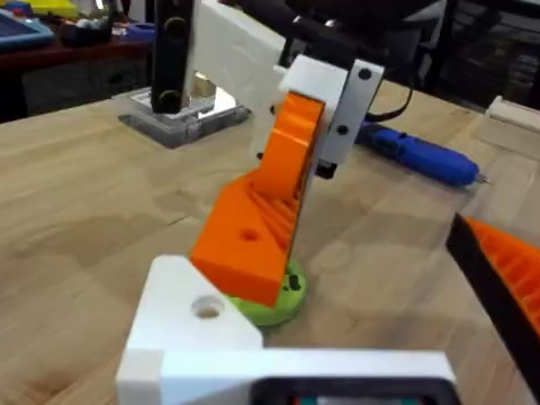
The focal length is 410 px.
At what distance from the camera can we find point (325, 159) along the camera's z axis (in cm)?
26.6

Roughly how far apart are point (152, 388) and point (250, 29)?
9.99 inches

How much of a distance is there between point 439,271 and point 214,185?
0.899 ft

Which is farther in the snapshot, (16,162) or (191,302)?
(16,162)

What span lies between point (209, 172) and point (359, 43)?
0.316 meters

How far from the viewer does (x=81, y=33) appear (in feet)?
3.288

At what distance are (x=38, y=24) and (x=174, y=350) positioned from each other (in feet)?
3.788

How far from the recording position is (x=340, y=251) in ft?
1.442

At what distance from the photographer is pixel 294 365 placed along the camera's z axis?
0.084m

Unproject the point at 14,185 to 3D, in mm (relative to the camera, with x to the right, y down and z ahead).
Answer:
(-281, -19, 444)

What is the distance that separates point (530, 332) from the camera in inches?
4.53

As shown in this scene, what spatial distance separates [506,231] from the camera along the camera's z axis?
1.711ft

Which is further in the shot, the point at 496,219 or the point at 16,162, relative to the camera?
the point at 496,219

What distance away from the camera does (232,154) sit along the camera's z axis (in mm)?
578

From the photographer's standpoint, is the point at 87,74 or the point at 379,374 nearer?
the point at 379,374

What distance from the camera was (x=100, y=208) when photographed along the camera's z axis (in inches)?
17.10

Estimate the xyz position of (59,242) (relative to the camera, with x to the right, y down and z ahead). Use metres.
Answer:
(-0.200, 0.038, 0.383)

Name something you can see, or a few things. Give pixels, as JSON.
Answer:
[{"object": "lime-green vegetable", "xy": [285, 297]}]
